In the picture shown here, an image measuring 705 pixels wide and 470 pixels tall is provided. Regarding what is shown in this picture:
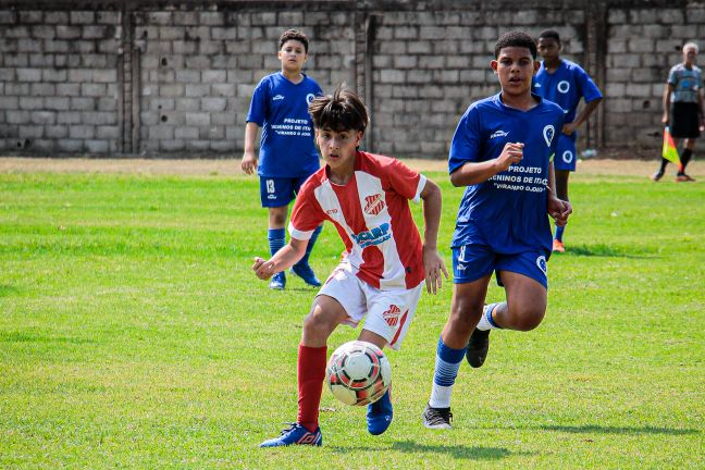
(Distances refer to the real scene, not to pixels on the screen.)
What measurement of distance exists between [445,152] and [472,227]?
41436 millimetres

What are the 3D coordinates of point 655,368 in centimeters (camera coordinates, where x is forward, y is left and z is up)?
(1535, -188, -83)

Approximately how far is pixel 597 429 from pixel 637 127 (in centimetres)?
4137

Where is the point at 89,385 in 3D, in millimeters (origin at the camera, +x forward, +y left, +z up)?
(14086, 1495, -857)

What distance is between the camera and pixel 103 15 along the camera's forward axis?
5512cm

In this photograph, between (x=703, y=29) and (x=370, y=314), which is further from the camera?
(x=703, y=29)

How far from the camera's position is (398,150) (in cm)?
5444

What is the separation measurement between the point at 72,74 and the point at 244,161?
3425cm

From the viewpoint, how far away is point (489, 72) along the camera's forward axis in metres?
53.1

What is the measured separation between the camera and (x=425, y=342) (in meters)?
17.3

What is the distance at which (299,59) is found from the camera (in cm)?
2223

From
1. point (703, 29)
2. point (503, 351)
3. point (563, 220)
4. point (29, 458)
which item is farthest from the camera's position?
point (703, 29)

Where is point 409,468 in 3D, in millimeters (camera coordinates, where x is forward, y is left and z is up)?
(10414, -240, -982)

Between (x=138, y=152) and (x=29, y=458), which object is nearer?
(x=29, y=458)

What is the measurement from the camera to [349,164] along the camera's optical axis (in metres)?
12.3

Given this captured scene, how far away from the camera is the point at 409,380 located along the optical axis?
48.6ft

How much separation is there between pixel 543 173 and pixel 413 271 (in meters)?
0.93

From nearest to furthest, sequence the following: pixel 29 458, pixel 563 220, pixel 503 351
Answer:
pixel 29 458 → pixel 563 220 → pixel 503 351

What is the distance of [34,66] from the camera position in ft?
182

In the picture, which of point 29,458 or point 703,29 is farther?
point 703,29

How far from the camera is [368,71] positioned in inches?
2111

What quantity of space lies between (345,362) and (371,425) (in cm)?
64

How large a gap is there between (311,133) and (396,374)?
25.8ft
